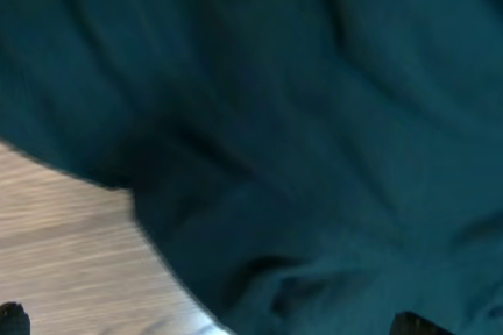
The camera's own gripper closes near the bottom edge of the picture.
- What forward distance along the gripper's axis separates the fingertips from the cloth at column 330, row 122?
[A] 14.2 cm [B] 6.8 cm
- A
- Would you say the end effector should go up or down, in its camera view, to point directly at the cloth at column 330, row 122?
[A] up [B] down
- A
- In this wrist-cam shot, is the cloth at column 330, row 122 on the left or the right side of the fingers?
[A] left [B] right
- B
